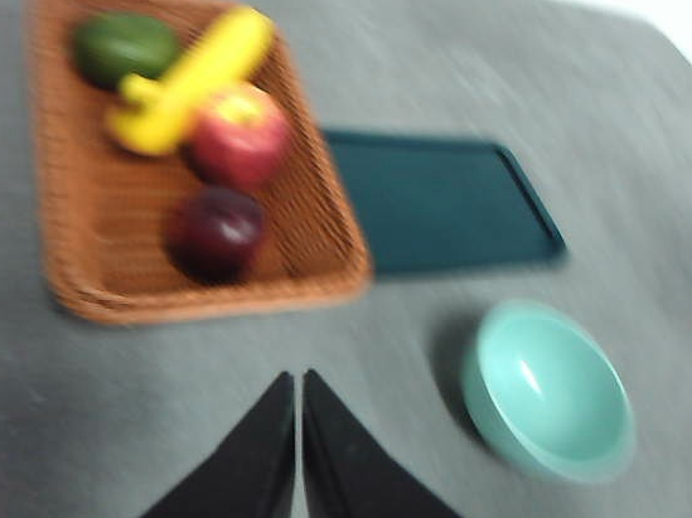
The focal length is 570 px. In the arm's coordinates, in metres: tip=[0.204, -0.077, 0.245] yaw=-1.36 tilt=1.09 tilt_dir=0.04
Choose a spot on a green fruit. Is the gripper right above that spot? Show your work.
Green fruit: pixel (122, 47)
Where the gripper would land: below the picture
Gap right in the picture ≈ -0.088 m
Gap up in the picture ≈ 0.333 m
Picture right, in the arm's axes = (cos(yaw), sin(yaw)) = (cos(-1.36), sin(-1.36)) = (0.209, -0.978)
Picture up, in the arm's axes = (-sin(yaw), cos(yaw)) = (0.978, 0.209)
Move = gap right × picture right + gap up × picture up = -0.088 × (0.209, -0.978) + 0.333 × (0.978, 0.209) = (0.307, 0.156) m
Target = tip + move = (0.204, -0.077) + (0.307, 0.156) = (0.511, 0.079) m
Length of the move = √(0.307² + 0.156²) = 0.344 m
Lined up (within 0.02 m)? 0.344 ≥ 0.02, so no
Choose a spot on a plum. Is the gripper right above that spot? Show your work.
Plum: pixel (216, 231)
Where the gripper would land: below the picture
Gap right in the picture ≈ -0.003 m
Gap up in the picture ≈ 0.179 m
Picture right, in the arm's axes = (cos(yaw), sin(yaw)) = (cos(-1.36), sin(-1.36)) = (0.209, -0.978)
Picture up, in the arm's axes = (-sin(yaw), cos(yaw)) = (0.978, 0.209)
Move = gap right × picture right + gap up × picture up = -0.003 × (0.209, -0.978) + 0.179 × (0.978, 0.209) = (0.174, 0.040) m
Target = tip + move = (0.204, -0.077) + (0.174, 0.040) = (0.378, -0.037) m
Length of the move = √(0.174² + 0.040²) = 0.179 m
Lined up (within 0.02 m)? 0.179 ≥ 0.02, so no
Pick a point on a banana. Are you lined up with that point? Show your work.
Banana: pixel (188, 80)
Where the gripper would land: below the picture
Gap right in the picture ≈ -0.038 m
Gap up in the picture ≈ 0.314 m
Picture right, in the arm's axes = (cos(yaw), sin(yaw)) = (cos(-1.36), sin(-1.36)) = (0.209, -0.978)
Picture up, in the arm's axes = (-sin(yaw), cos(yaw)) = (0.978, 0.209)
Move = gap right × picture right + gap up × picture up = -0.038 × (0.209, -0.978) + 0.314 × (0.978, 0.209) = (0.299, 0.103) m
Target = tip + move = (0.204, -0.077) + (0.299, 0.103) = (0.503, 0.026) m
Length of the move = √(0.299² + 0.103²) = 0.316 m
Lined up (within 0.02 m)? 0.316 ≥ 0.02, so no
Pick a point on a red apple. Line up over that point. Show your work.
Red apple: pixel (241, 135)
Where the gripper would land: below the picture
Gap right in the picture ≈ 0.004 m
Gap up in the picture ≈ 0.255 m
Picture right, in the arm's axes = (cos(yaw), sin(yaw)) = (cos(-1.36), sin(-1.36)) = (0.209, -0.978)
Picture up, in the arm's axes = (-sin(yaw), cos(yaw)) = (0.978, 0.209)
Move = gap right × picture right + gap up × picture up = 0.004 × (0.209, -0.978) + 0.255 × (0.978, 0.209) = (0.250, 0.049) m
Target = tip + move = (0.204, -0.077) + (0.250, 0.049) = (0.454, -0.028) m
Length of the move = √(0.250² + 0.049²) = 0.255 m
Lined up before moving (within 0.02 m)? 0.255 ≥ 0.02, so no
